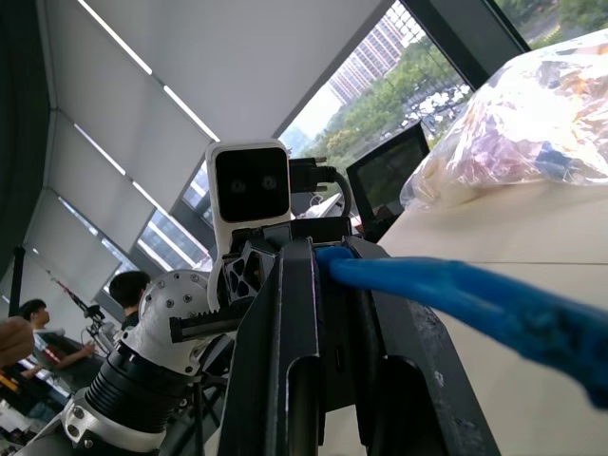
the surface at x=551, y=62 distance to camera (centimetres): 44
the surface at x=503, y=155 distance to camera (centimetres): 44
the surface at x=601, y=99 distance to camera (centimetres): 38
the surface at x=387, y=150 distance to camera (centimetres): 109
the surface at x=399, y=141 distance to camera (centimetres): 106
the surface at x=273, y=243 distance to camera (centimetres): 16
